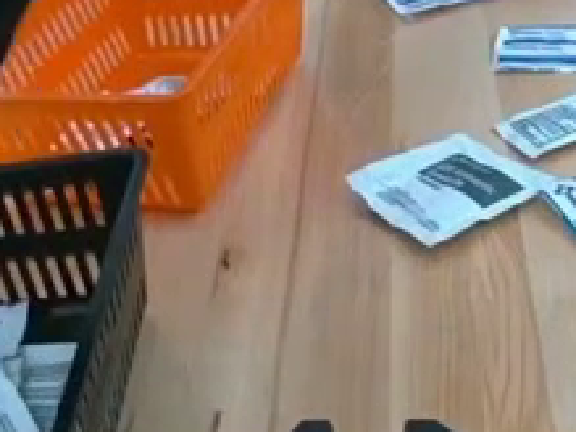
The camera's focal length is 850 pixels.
Point [235, 420] appears at a camera distance of 243 mm.
The distance from the camera to point [537, 246] is 281 mm.
For point [17, 262] versus point [224, 422], the deeper object is point [17, 262].
